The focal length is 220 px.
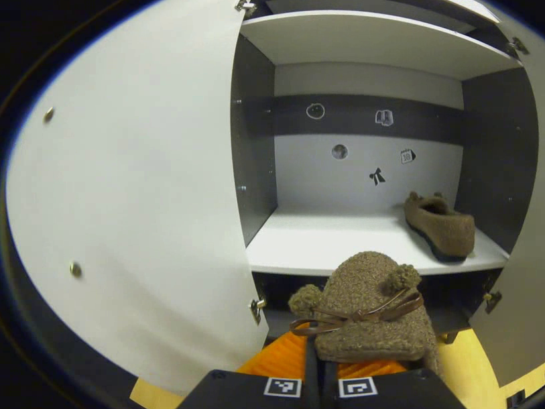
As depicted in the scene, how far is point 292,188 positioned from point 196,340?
465 millimetres

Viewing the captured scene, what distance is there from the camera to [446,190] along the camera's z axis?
0.44 metres

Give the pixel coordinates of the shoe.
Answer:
[371,306]

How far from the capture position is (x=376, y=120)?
0.44 m

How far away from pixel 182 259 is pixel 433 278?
0.58 m

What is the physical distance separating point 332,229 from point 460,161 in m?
0.42

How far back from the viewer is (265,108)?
44.1 cm

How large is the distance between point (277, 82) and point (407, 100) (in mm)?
330

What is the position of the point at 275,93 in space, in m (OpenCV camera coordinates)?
(-0.008, -0.322, 0.483)

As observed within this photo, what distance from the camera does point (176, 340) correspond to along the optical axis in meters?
0.15

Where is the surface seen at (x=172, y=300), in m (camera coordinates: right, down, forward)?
(-0.094, 0.091, 0.158)

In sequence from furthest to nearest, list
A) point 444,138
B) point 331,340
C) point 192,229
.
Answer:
point 444,138 → point 192,229 → point 331,340

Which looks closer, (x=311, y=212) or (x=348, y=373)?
(x=348, y=373)

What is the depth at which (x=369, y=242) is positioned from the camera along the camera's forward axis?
1.135ft

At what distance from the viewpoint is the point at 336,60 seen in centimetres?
40.3

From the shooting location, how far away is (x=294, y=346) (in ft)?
0.31

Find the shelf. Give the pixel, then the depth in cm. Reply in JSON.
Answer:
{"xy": [321, 245], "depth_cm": 35.6}

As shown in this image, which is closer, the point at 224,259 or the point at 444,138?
the point at 224,259

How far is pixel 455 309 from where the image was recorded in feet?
0.97
